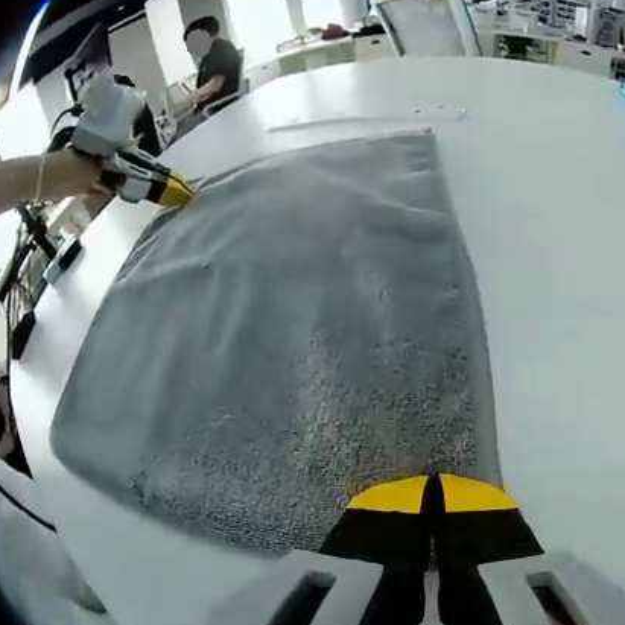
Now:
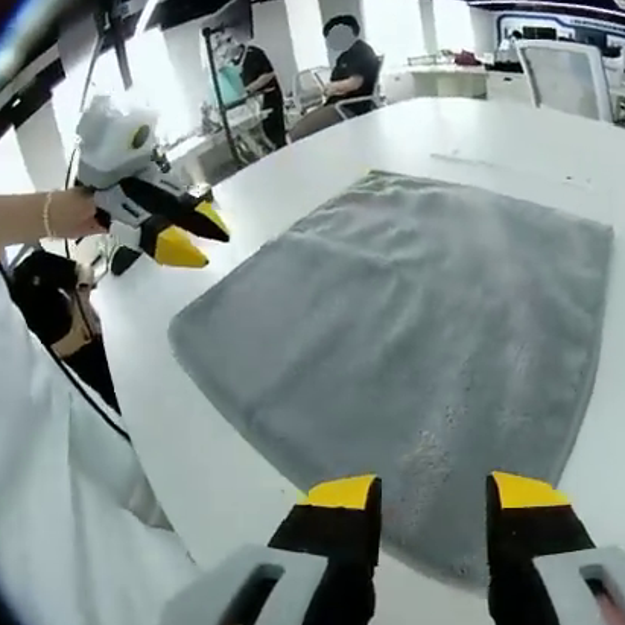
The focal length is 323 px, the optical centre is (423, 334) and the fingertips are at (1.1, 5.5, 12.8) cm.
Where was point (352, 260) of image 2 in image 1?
[174, 276]
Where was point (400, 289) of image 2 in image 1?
[226, 278]
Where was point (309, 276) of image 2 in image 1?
[141, 314]
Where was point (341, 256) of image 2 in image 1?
[164, 277]
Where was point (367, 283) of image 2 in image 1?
[194, 290]
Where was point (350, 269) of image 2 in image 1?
[175, 286]
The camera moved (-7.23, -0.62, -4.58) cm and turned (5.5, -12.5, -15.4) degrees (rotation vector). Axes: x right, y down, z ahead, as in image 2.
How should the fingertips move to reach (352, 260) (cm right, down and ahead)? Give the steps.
Same point in image 1: (174, 276)
Lens distortion: too large to triangulate
Estimated depth: about 28.8 cm
Right of the camera: about -6.6 cm
Down from the camera: about -6.8 cm
From the fingertips = (right, down, depth) - fingertips = (-6.6, -6.8, 28.8) - (1.1, 5.5, 12.8) = (-7.7, -12.3, 16.0) cm
Is that point where the fingertips would close? no
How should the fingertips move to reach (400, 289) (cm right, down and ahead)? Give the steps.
Same point in image 1: (226, 278)
Lens distortion: too large to triangulate
Estimated depth: about 25.7 cm
Right of the camera = (x - centre x) * depth / focal length = (400 - 423) * 25.7 / 323 = -1.8 cm
Down from the camera = (y - centre y) * depth / focal length = (289 - 334) * 25.7 / 323 = -3.6 cm
From the fingertips = (right, down, depth) - fingertips = (-1.8, -3.6, 25.7) - (1.1, 5.5, 12.8) = (-2.9, -9.1, 12.9) cm
Is that point where the fingertips would close? no
